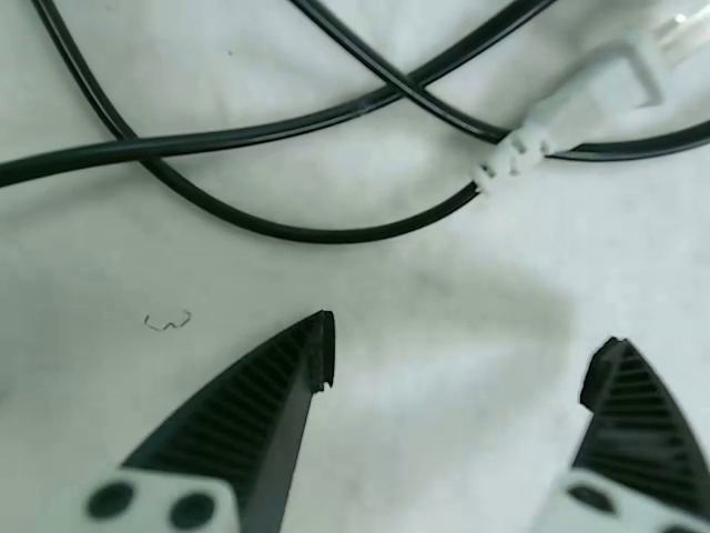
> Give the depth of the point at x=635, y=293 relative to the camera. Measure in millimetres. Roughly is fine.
122
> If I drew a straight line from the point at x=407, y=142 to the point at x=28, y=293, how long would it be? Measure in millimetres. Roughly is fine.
99
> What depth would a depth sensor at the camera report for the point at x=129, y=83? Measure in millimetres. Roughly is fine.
111
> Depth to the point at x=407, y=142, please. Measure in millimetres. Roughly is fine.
113
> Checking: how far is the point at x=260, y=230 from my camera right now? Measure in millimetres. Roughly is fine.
115
